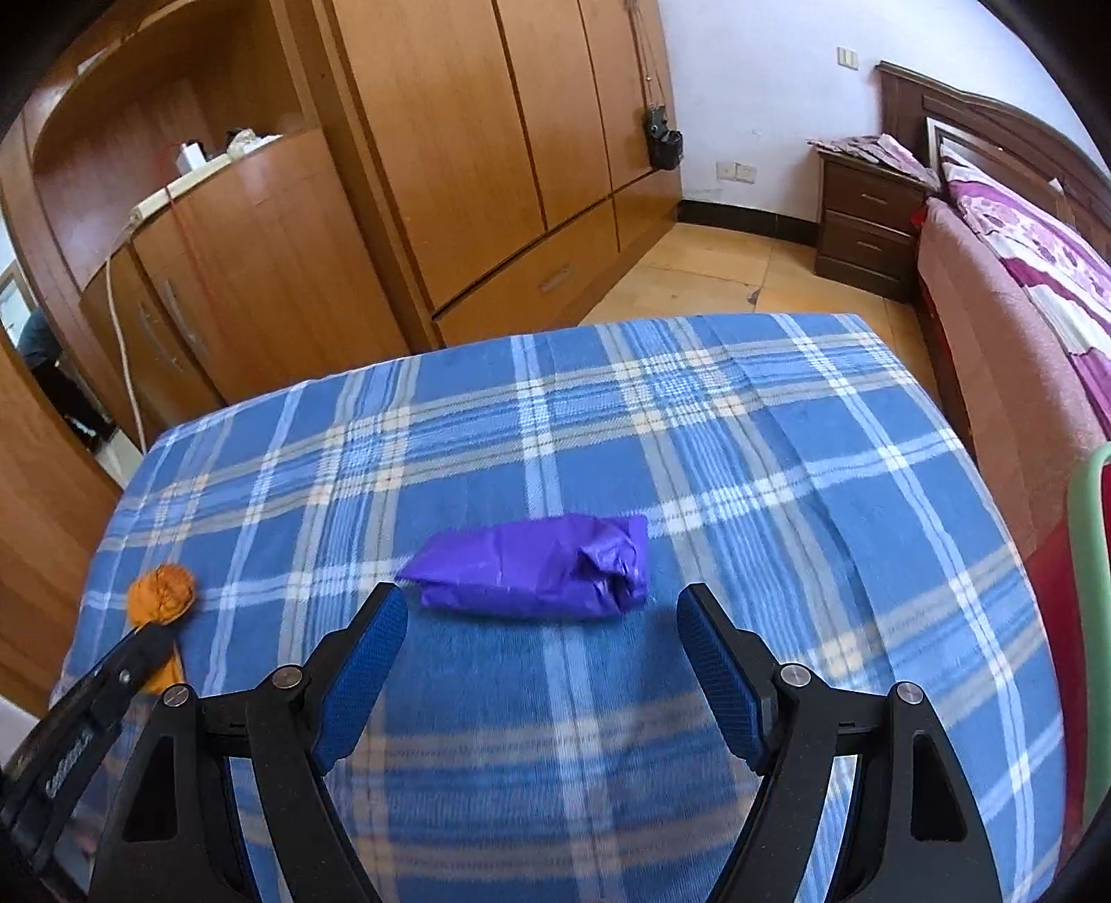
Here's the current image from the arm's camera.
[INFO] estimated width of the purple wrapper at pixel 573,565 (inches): 1.1
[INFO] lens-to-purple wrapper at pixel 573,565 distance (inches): 4.5
